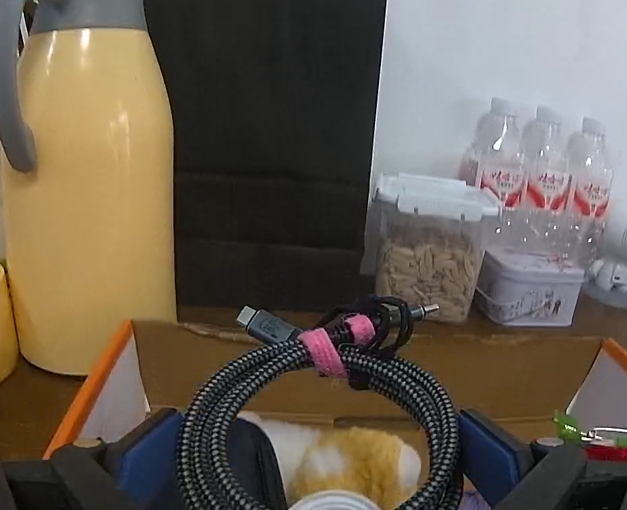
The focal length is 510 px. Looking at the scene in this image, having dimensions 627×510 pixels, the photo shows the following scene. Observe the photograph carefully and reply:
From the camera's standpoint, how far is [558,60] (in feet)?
1.757

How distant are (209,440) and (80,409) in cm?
10.4

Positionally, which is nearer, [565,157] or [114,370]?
[114,370]

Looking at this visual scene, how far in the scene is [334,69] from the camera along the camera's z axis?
0.427 m

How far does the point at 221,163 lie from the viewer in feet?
1.497

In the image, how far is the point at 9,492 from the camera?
2.78 inches

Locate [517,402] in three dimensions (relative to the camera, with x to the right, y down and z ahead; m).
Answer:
(0.145, 0.103, 0.328)

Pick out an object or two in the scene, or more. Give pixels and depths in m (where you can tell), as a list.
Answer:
- coiled black braided cable (216, 430)
- yellow thermos jug (87, 179): 0.309 m
- open cardboard box (460, 365): 0.314 m

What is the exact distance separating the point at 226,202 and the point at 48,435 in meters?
0.261

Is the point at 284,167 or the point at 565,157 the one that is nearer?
the point at 284,167

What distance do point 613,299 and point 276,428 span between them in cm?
53.0

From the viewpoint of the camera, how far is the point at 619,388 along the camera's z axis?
286 mm

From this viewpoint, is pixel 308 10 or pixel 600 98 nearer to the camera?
pixel 308 10

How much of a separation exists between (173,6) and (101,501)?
446 millimetres

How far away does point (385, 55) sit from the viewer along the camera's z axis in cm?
53.2

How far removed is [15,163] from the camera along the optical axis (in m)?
0.279

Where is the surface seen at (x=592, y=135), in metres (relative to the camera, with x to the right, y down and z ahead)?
(0.337, -0.150, 0.539)

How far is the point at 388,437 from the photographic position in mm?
223
